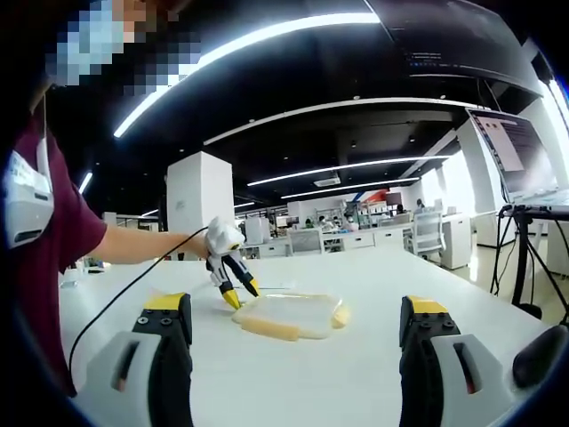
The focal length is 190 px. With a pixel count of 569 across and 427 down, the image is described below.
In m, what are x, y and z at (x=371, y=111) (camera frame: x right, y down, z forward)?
(1.379, -1.939, 2.818)

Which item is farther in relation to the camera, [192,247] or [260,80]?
[260,80]

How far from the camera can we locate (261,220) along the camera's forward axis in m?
2.83

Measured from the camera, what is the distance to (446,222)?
2.10 metres

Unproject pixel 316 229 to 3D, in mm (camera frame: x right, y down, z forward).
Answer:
(273, 156, 2383)

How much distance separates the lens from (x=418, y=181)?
5392mm

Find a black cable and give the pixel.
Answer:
(118,295)

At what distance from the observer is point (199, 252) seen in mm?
397

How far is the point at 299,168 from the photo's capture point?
5.08 m

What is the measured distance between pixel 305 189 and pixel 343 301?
17.253 feet

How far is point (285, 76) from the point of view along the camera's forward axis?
202.3cm

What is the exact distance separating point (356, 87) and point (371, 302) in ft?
9.79

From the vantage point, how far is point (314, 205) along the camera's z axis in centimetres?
578.1

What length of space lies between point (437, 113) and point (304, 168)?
12.379ft

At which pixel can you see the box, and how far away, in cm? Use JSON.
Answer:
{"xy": [293, 317], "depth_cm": 32.0}

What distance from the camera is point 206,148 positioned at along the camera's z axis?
128.82 inches

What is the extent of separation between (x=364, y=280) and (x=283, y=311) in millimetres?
256

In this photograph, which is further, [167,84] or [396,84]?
[396,84]

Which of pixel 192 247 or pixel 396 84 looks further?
pixel 396 84
